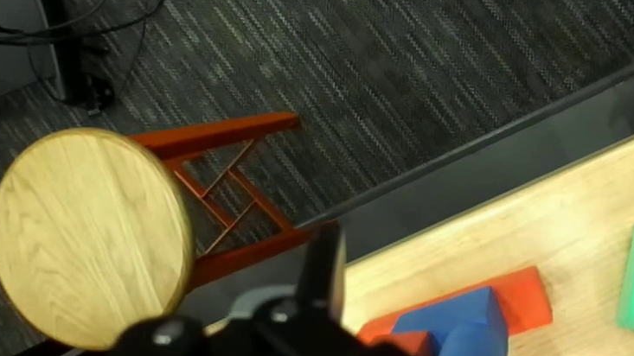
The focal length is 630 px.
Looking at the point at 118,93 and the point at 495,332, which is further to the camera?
the point at 118,93

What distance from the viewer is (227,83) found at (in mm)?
1628

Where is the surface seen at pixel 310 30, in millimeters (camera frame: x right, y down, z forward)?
(-12, -354, 1538)

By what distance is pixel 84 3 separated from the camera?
5.608 ft

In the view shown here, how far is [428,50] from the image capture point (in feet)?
4.76

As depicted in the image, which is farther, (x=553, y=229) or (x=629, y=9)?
(x=629, y=9)

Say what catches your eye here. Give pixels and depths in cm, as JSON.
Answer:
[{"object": "carpet", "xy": [411, 41], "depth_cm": 146.2}]

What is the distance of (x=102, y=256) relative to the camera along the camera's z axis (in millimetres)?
1000

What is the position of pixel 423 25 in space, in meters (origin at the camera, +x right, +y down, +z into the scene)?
(0.246, -0.354, 1.448)

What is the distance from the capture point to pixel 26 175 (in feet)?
3.37

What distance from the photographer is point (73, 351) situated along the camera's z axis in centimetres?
169.0

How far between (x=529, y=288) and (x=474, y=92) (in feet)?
3.40

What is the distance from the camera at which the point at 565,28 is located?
4.416 feet

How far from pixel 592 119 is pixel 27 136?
1.48m

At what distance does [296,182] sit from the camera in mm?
1606

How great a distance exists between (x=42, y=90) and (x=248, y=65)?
0.60m

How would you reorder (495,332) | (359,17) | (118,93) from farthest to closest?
(118,93)
(359,17)
(495,332)

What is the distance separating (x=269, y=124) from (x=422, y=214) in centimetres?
42.0
